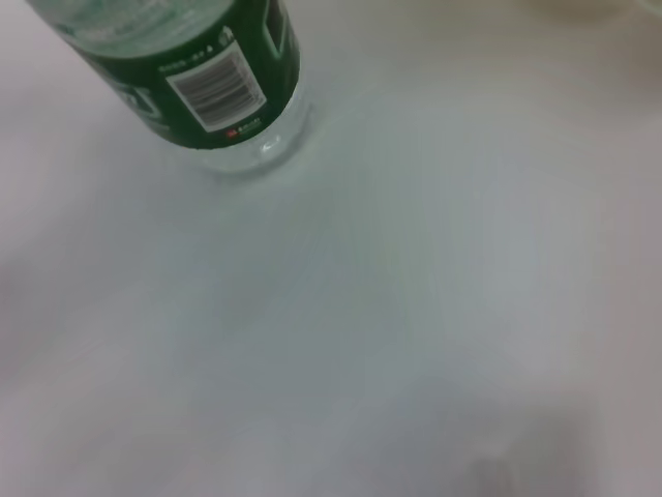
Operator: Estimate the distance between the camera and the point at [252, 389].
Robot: 21.0 cm
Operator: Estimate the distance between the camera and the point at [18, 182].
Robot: 24.6 cm
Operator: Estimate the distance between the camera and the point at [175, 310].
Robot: 22.2 cm
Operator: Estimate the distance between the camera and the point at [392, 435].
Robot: 20.0 cm
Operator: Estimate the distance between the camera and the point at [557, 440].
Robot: 19.2 cm
